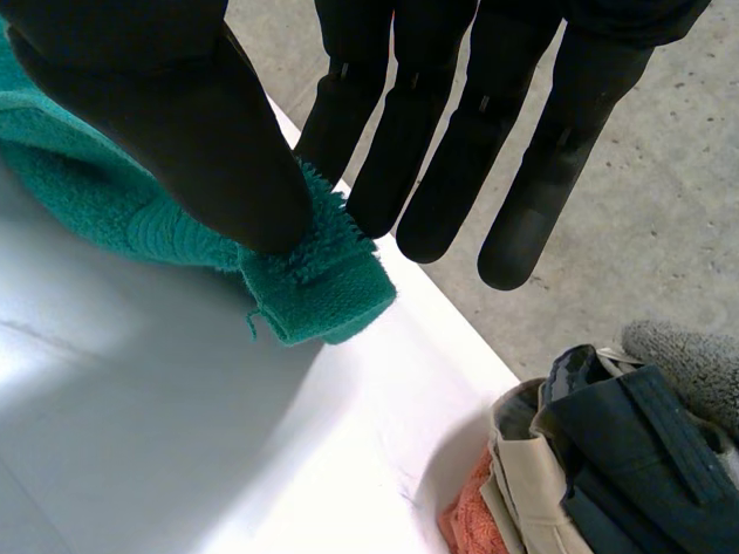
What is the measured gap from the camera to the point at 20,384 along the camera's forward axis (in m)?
0.161

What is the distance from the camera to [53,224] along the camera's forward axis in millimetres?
219

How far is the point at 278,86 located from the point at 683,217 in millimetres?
560

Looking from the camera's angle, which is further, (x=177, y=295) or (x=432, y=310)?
(x=432, y=310)

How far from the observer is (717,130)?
0.516 meters

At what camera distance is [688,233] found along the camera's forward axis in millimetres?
543

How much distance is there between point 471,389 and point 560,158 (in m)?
0.389

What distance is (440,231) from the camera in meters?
0.131

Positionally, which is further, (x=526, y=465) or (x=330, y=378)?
(x=330, y=378)

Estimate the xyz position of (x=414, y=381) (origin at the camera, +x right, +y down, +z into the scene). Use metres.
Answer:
(0.037, 0.087, 0.386)

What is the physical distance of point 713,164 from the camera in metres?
0.523

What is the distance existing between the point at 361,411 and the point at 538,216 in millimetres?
214

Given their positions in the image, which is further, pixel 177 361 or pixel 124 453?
pixel 177 361

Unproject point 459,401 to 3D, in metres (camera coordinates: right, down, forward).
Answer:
(0.084, 0.115, 0.429)

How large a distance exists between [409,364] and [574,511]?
20.7 cm

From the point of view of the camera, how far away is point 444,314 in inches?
23.06

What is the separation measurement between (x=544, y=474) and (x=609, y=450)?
0.101 ft

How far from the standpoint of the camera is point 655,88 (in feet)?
1.728

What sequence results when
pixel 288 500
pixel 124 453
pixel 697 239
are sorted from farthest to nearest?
pixel 697 239 > pixel 288 500 > pixel 124 453

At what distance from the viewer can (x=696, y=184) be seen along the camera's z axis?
53.2 cm

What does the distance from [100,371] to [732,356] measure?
286 mm

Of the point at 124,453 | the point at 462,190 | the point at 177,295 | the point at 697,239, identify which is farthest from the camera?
the point at 697,239

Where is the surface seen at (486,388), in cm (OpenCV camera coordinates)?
(12.9, 12.3, 51.0)
